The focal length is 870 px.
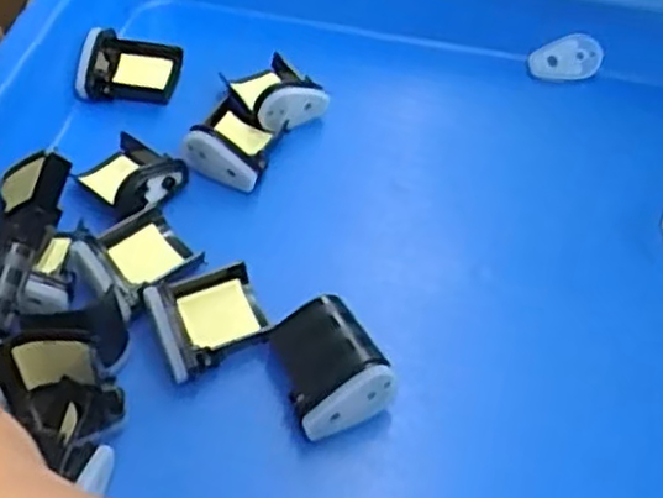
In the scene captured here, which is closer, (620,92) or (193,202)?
(193,202)

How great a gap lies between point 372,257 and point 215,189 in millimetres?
75

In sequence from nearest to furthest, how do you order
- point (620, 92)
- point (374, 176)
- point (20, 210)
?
1. point (20, 210)
2. point (374, 176)
3. point (620, 92)

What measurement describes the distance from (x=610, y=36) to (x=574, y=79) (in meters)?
0.028

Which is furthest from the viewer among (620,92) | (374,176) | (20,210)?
(620,92)

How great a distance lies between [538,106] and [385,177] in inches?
3.59

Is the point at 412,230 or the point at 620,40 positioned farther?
the point at 620,40

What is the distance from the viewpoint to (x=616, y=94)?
1.411ft

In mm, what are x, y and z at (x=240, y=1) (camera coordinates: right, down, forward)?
(-48, -129, 449)

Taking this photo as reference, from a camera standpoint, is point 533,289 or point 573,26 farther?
point 573,26

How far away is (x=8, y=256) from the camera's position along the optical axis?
12.31 inches

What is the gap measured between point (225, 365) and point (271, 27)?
8.02 inches

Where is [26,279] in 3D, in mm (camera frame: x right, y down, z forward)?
(-109, 11, 315)

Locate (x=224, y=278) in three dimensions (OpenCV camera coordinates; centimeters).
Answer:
(-4.1, 1.1, 33.5)

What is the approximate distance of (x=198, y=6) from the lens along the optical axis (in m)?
0.451

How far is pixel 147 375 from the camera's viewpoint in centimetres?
32.2

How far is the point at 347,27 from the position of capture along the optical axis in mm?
445

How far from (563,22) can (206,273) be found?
0.725ft

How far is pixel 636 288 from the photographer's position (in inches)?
14.16

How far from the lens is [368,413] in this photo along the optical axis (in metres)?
0.309

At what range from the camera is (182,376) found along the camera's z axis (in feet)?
1.020

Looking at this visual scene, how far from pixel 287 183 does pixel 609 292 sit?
5.71 inches

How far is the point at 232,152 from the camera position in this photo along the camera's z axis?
362 mm
